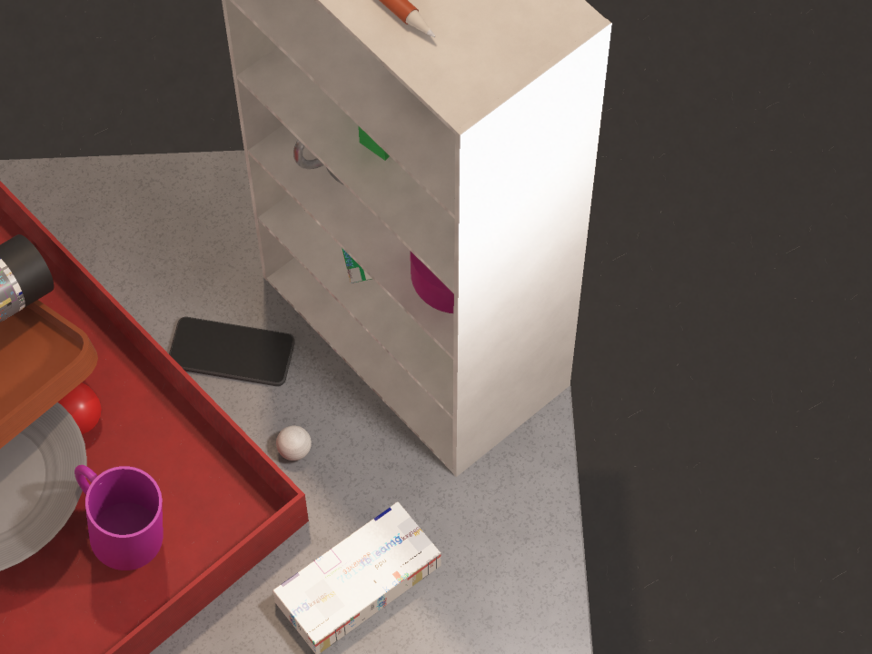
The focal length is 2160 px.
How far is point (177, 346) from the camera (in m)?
2.525
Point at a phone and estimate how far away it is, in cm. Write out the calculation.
Position in the image: (232, 351)
Opposite edges: (173, 341), (290, 361)
Size in the image = √((290 - 173)² + (361 - 341)²) = 119 px
Physical size ≈ 14.1 cm
Depth = focal length × physical size / size in the image = 2160 × 14.1 / 119 = 255.9 cm
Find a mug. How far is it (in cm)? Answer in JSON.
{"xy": [123, 515], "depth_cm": 238.9}
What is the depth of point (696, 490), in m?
3.352
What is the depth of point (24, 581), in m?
2.393
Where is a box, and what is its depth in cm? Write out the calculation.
Position in the image: (357, 578)
Opposite edges: (292, 624), (421, 530)
Size in the image = √((421 - 292)² + (624 - 530)²) = 160 px
Physical size ≈ 17.6 cm
Depth = focal length × physical size / size in the image = 2160 × 17.6 / 160 = 237.6 cm
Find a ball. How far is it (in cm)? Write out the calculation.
Position in the image: (293, 442)
Opposite edges: (276, 443), (311, 443)
Size in the image = 311 - 276 = 35 px
Physical size ≈ 3.9 cm
Depth = focal length × physical size / size in the image = 2160 × 3.9 / 35 = 240.7 cm
